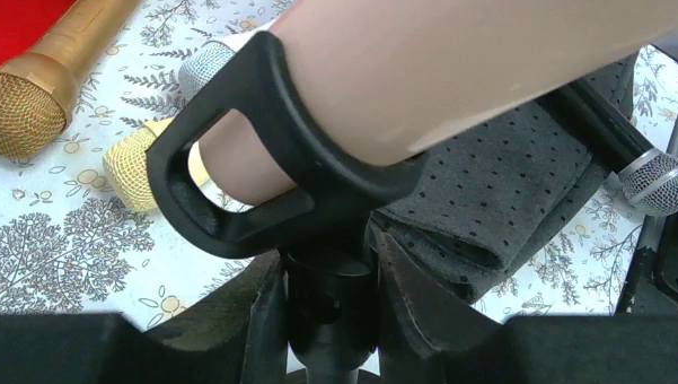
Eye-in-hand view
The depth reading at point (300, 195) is 9.1 cm.
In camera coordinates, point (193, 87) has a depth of 31.0 cm.
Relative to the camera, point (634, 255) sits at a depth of 38.4 cm.
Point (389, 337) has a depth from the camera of 10.7 cm.
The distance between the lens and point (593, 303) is 34.4 cm.
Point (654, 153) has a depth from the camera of 37.9 cm.
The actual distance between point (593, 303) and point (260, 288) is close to 32.1 cm.
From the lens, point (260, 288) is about 9.8 cm away.
